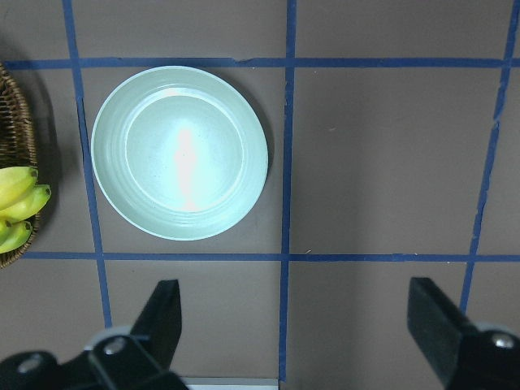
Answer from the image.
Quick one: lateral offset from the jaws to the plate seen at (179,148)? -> Left by 0.119 metres
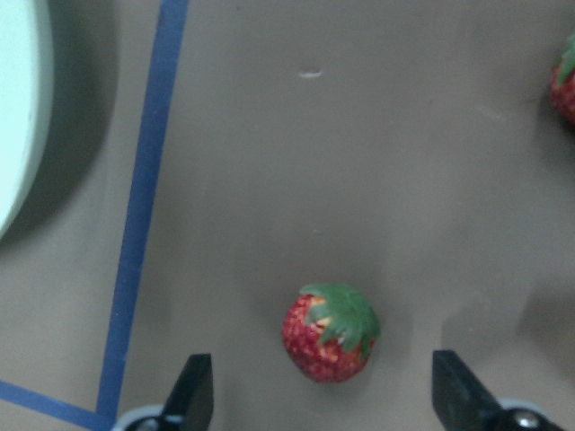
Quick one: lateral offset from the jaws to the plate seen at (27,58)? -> Left by 0.095 metres
